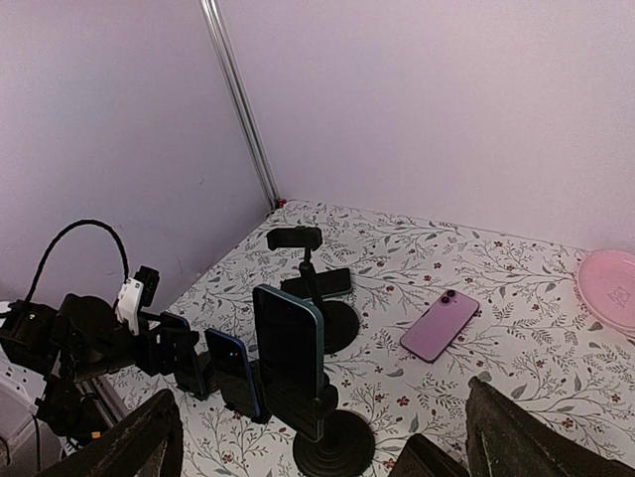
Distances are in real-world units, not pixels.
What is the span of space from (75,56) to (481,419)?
2.688 ft

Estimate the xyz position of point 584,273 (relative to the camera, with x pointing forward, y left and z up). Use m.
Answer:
(0.483, -0.486, -0.068)

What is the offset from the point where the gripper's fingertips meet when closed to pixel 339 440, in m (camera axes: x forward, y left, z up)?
(0.300, -0.027, -0.219)

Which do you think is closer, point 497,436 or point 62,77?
point 497,436

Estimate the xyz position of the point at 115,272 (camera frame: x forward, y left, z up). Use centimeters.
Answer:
(68.6, 47.2, -8.4)

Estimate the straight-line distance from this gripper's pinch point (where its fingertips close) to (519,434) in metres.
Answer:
0.06

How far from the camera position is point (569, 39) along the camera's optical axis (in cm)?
36.8

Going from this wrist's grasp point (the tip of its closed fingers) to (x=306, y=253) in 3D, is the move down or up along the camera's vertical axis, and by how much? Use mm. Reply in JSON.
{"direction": "up", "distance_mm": 27}

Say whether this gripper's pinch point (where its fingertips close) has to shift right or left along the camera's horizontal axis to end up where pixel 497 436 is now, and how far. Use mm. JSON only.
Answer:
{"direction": "right", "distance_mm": 48}

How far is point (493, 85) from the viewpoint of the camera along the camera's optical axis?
19.68 inches

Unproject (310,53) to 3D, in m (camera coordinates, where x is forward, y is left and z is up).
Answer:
(0.674, 0.019, 0.405)

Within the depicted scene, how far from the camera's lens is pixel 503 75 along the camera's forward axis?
18.76 inches

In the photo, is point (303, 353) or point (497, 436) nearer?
point (497, 436)

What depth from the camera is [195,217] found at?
84.3cm

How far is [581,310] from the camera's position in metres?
0.45

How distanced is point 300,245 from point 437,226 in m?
0.41

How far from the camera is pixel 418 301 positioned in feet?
1.90

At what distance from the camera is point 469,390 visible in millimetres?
416

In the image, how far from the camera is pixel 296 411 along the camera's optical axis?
0.27 metres

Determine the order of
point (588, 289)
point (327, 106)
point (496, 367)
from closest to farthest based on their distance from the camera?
point (496, 367)
point (588, 289)
point (327, 106)

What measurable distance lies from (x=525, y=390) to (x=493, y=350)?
0.09 meters

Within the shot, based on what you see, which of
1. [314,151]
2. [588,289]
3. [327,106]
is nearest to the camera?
[588,289]

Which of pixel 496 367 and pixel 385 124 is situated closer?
pixel 496 367

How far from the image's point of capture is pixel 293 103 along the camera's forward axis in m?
0.79

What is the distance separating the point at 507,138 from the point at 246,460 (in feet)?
2.25

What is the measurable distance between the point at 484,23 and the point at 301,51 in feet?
1.32

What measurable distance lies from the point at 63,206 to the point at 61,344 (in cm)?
40.4
